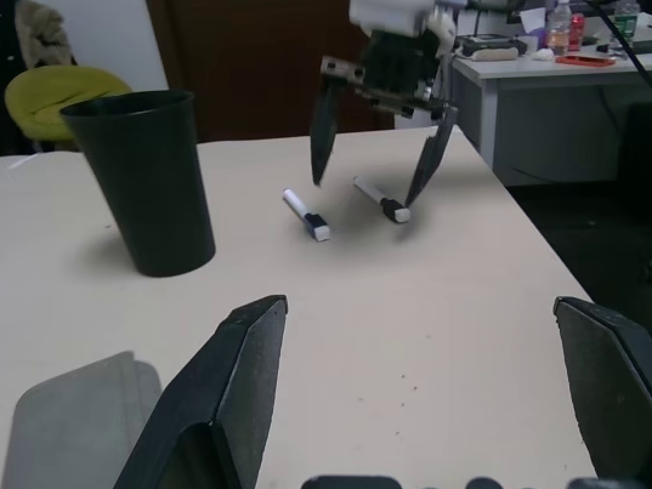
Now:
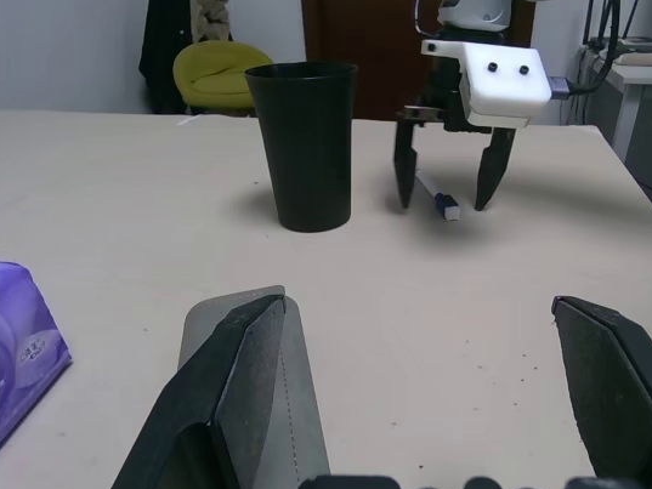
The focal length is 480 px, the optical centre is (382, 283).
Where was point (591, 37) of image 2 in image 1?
hidden
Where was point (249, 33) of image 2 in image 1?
[97, 55]
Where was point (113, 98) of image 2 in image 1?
out of view
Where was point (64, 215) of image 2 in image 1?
out of view
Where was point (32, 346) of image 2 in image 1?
out of view
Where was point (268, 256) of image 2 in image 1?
[125, 310]
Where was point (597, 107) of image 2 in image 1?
[462, 103]
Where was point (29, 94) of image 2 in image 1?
out of view
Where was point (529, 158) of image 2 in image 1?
[396, 163]
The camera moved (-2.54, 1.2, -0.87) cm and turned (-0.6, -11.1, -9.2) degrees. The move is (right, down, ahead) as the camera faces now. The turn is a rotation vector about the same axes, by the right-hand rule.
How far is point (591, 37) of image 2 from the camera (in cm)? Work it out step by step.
In image 1: hidden, so can't triangulate
Depth: about 197.1 cm
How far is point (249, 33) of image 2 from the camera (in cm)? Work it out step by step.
In image 1: (97, 55)
Lens distortion: small
With the camera's turn undone = (97, 55) rotated by (0.6, 11.1, 9.2) degrees = (246, 35)
Disparity in x = 246 - 249 = -3 px, too small to triangulate
Depth: about 224.4 cm
